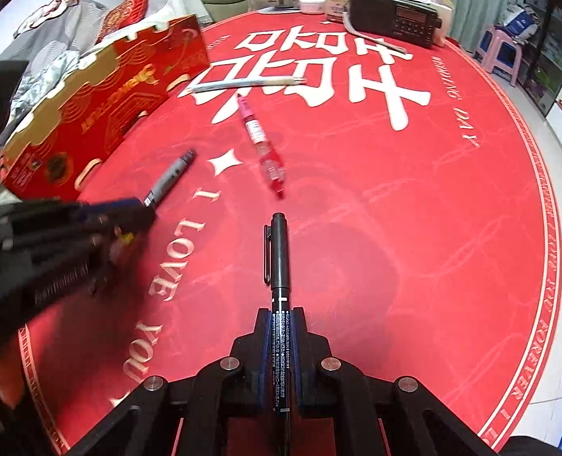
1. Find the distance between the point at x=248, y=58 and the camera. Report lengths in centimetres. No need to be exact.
29 cm.
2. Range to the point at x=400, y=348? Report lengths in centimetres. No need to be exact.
11 cm.
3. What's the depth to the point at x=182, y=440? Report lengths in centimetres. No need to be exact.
4 cm.
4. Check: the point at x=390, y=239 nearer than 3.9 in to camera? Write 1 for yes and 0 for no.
0
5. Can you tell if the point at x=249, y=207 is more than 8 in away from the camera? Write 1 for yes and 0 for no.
0
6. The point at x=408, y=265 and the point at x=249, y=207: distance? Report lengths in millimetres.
108 mm.
